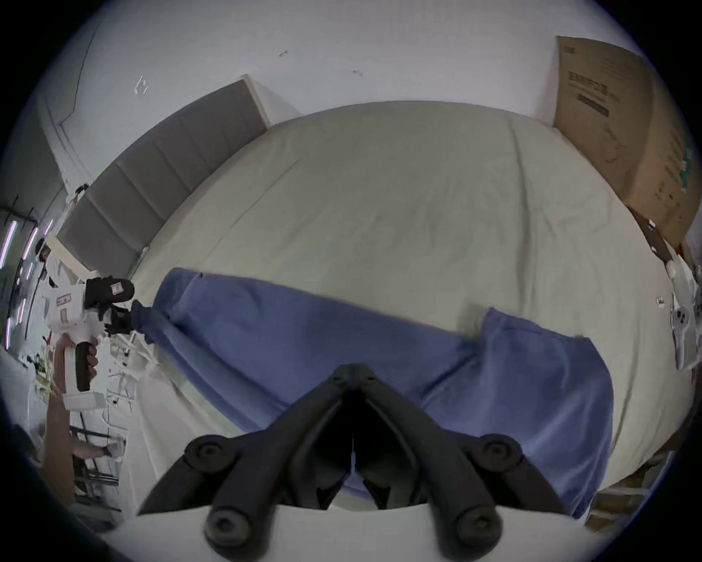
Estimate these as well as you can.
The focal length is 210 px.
Input: Can you tell me which is farther away, point [221, 358] or point [451, 343]?
Output: Point [221, 358].
Input: Let me check the distance from point [316, 306] to point [216, 336]. I need it in millimetres. A rough figure will do.
Output: 137 mm.
Input: Could you estimate how far point [316, 306] is from the camera, in millimetres? A rough figure will do.
Output: 221 mm.
Input: Quick one: point [288, 416] nearer the lens than point [472, 221]? (yes/no)
Output: Yes.
